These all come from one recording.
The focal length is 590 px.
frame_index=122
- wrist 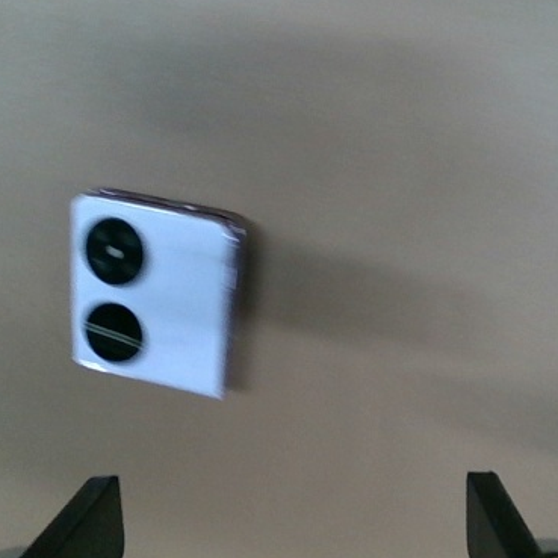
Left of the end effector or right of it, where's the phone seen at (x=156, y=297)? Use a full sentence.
For alignment with the phone seen at (x=156, y=297), the direction of travel is left.
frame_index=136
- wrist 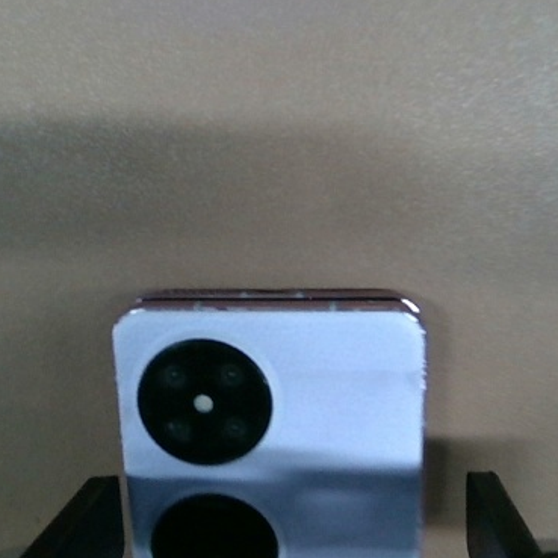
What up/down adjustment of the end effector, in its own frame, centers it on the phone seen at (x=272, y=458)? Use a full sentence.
Looking through the wrist camera, the vertical separation between the gripper's forward line and the phone seen at (x=272, y=458) is 2 cm up.
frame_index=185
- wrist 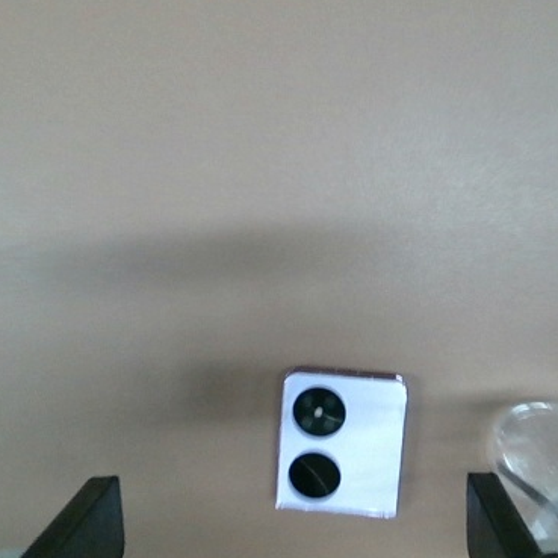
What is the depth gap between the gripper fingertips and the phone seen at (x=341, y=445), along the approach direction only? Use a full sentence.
To be level with the phone seen at (x=341, y=445), the gripper must still advance 19 cm.
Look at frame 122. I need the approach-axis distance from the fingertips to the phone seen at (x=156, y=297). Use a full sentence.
Along where the gripper points, the separation between its tips and the phone seen at (x=156, y=297) is 10 cm.
